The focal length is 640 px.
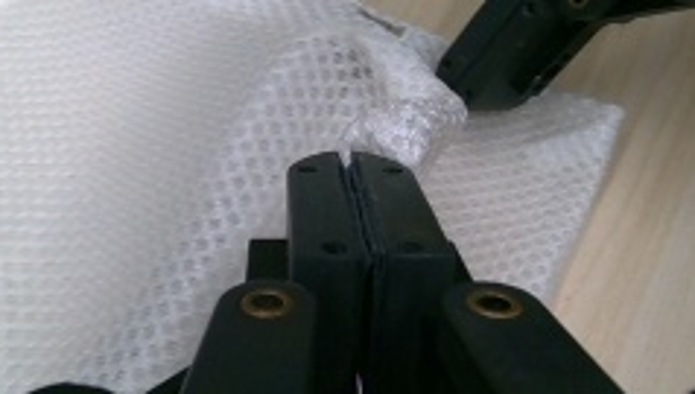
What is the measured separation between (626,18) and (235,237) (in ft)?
0.349

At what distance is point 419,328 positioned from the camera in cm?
8.3

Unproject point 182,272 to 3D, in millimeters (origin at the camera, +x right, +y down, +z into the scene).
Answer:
(-42, 19, 159)

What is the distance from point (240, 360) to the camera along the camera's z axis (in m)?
0.064

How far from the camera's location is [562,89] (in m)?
0.198

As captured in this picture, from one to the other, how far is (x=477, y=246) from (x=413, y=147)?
4.8 centimetres

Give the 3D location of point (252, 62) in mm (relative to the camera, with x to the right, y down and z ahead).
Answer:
(-29, -40, 189)

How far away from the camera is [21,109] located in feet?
0.586

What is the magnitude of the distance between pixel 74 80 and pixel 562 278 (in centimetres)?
15.1

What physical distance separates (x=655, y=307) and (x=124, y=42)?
6.70 inches

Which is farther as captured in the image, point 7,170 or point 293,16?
point 293,16

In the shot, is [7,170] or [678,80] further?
[678,80]

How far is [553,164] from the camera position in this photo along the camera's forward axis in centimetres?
18.5

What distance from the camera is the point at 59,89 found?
0.183 m

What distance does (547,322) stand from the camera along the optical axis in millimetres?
73

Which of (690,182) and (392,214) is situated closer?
(392,214)

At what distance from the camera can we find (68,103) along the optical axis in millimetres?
181

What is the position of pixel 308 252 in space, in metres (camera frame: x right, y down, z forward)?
(-0.005, 0.007, 0.083)

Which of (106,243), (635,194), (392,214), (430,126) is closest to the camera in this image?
(392,214)

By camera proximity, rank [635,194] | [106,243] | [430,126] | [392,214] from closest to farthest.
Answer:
1. [392,214]
2. [430,126]
3. [106,243]
4. [635,194]

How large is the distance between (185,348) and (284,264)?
63 mm

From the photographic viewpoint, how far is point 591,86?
0.202 meters

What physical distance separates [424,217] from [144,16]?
0.143 m
